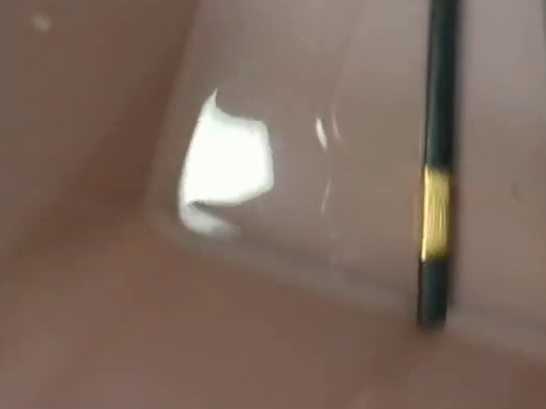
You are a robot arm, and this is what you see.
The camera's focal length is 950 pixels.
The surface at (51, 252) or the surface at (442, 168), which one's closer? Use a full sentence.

Of the two, the surface at (442, 168) and the surface at (51, 252), the one nearest the camera is the surface at (51, 252).

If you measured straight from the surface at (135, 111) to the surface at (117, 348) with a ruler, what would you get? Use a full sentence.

As the crow flies, the surface at (135, 111) to the surface at (117, 348) is 5.4 centimeters.

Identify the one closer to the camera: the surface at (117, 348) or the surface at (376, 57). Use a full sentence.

The surface at (117, 348) and the surface at (376, 57) differ in depth, and the closer of them is the surface at (117, 348).

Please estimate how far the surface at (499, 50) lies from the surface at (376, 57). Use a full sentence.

The surface at (376, 57) lies at a distance from the surface at (499, 50) of about 3.1 centimeters.

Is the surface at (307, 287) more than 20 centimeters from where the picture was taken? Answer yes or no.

yes

